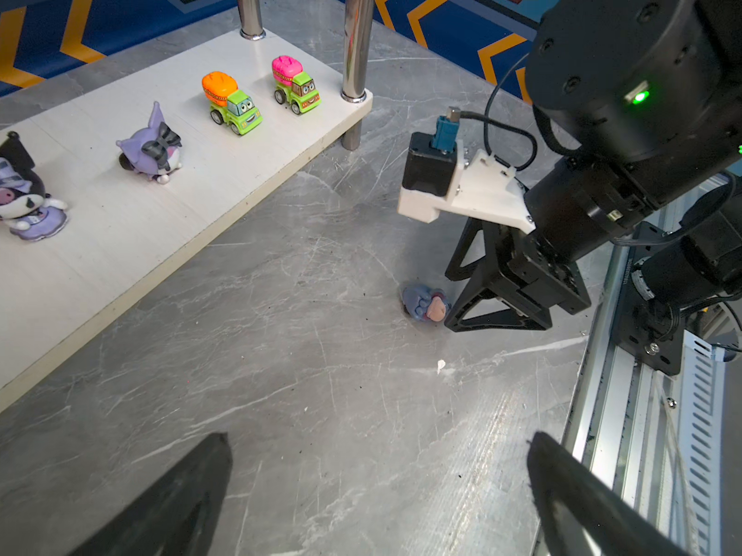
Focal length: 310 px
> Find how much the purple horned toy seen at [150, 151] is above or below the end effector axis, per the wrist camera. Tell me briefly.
A correction of 58 millimeters up.
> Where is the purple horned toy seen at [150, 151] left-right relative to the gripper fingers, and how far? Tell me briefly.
Estimate: 173 millimeters left.
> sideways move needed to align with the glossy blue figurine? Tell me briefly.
Looks like 43 millimeters right.
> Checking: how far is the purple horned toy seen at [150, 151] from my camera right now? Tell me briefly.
It's roughly 234 millimeters from the lens.
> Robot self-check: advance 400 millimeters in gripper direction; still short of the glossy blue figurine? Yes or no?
No.
